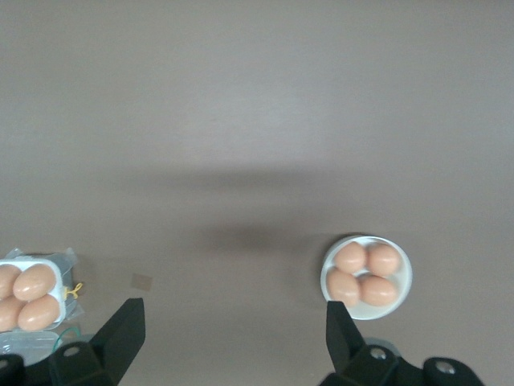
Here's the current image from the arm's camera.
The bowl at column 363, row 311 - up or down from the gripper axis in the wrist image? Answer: down
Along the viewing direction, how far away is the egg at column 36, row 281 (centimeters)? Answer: 40.4
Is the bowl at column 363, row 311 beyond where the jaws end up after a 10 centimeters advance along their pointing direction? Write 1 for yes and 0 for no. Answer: 1
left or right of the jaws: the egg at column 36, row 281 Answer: left
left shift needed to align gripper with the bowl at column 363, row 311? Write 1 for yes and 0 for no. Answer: 0
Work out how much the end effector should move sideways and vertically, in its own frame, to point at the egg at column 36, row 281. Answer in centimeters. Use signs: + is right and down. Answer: -27.9, 8.2
